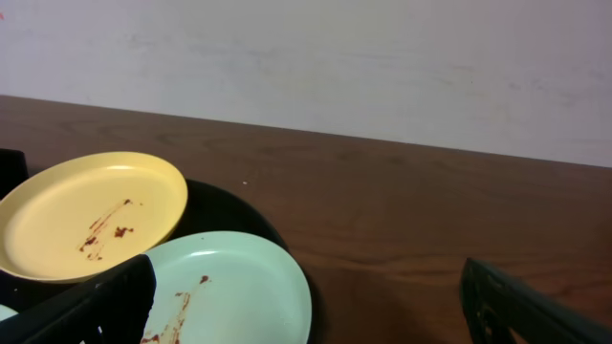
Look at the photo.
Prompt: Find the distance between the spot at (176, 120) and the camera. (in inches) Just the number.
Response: 21.6

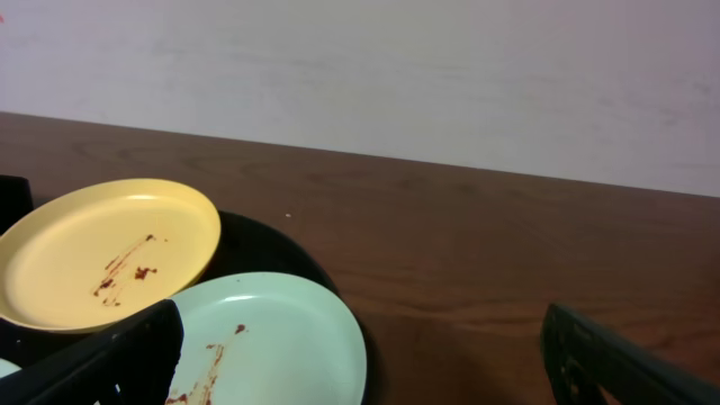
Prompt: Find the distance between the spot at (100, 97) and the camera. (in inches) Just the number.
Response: 25.3

